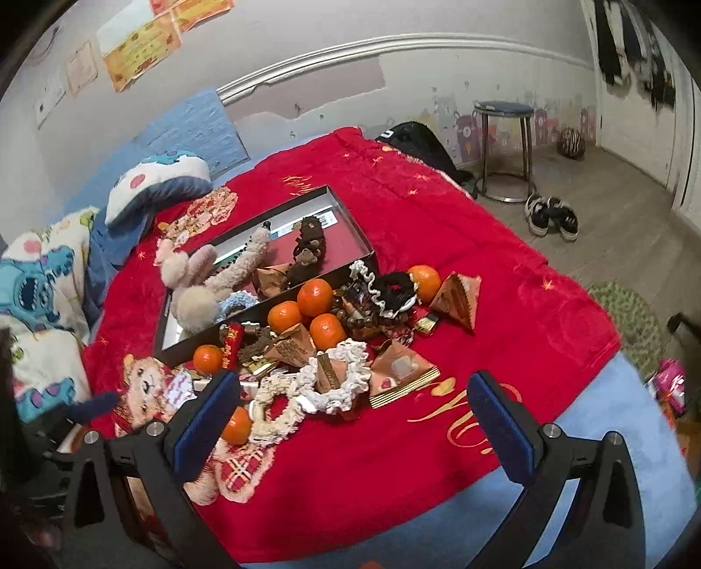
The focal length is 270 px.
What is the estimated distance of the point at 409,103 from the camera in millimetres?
1050

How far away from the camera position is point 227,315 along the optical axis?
330 mm

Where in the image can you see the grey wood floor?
[622, 218]

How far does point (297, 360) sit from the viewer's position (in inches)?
9.36

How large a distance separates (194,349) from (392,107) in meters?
1.277

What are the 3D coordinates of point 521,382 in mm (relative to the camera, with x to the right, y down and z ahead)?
(133, 70, 173)

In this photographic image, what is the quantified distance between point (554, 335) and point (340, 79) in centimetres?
123.0

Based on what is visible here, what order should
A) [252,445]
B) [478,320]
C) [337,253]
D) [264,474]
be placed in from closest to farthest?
[264,474], [252,445], [478,320], [337,253]

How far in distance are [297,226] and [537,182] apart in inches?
57.81

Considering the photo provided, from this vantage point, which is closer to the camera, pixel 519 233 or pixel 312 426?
pixel 312 426

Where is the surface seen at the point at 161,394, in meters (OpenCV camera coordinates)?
(-0.252, 0.134, 0.272)

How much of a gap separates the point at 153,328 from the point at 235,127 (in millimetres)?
963

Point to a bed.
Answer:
(610, 401)

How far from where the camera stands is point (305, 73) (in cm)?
84.8

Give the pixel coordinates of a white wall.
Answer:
[438, 82]

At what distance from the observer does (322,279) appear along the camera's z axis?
28.2 cm

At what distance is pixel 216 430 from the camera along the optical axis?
0.081 meters

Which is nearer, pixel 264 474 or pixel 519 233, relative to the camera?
pixel 264 474

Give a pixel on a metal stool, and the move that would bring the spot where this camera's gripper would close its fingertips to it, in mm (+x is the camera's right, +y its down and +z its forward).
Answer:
(504, 148), offset (953, -952, 1191)

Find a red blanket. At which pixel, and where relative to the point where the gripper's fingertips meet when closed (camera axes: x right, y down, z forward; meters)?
(438, 210), offset (0.125, -0.158, 0.237)

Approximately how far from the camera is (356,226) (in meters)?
0.334

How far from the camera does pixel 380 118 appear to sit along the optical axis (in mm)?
1075
